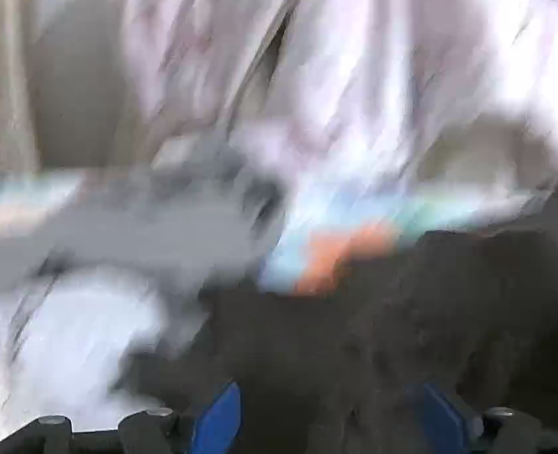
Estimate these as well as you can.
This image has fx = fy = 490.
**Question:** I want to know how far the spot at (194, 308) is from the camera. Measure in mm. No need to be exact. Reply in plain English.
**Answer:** From the viewpoint of this photo, the spot at (194, 308) is 372 mm away.

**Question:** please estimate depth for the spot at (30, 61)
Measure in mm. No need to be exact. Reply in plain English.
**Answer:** The distance from the camera to the spot at (30, 61) is 992 mm.

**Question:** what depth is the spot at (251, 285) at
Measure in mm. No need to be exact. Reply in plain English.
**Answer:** The distance from the camera to the spot at (251, 285) comes out to 391 mm.

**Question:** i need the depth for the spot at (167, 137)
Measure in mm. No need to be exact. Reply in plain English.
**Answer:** From the viewpoint of this photo, the spot at (167, 137) is 842 mm away.

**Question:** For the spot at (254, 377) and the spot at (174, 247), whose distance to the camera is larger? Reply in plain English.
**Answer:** As for the spot at (254, 377) and the spot at (174, 247), the farther away is the spot at (174, 247).

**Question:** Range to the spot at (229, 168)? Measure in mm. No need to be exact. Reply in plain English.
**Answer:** Measured from the camera, the spot at (229, 168) is 579 mm away.

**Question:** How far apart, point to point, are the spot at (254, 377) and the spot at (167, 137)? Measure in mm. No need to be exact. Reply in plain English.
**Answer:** The straight-line distance between the spot at (254, 377) and the spot at (167, 137) is 620 mm.

